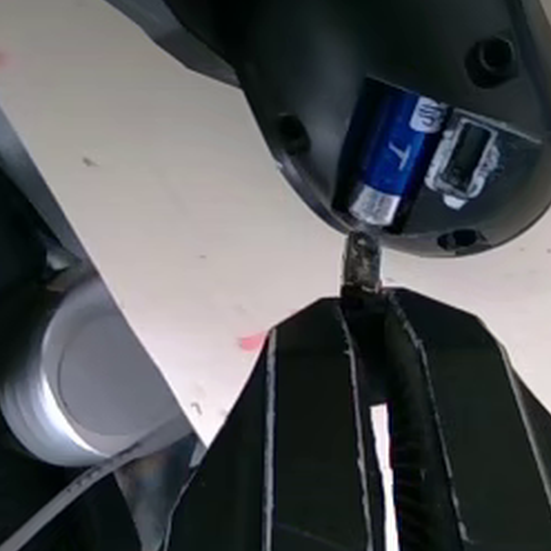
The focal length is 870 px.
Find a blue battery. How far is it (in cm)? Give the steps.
Pixel: (407, 123)
Edge pixels: (364, 148), (420, 170)
Size in pixels = √((420 - 364)² + (170 - 148)²) = 60 px
Actual size ≈ 1.1 cm
Distance = focal length × actual size / size in pixels = 870 × 1.1 / 60 = 16.0 cm
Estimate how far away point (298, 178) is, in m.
0.18
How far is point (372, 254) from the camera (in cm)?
11.2
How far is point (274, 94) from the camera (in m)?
0.17
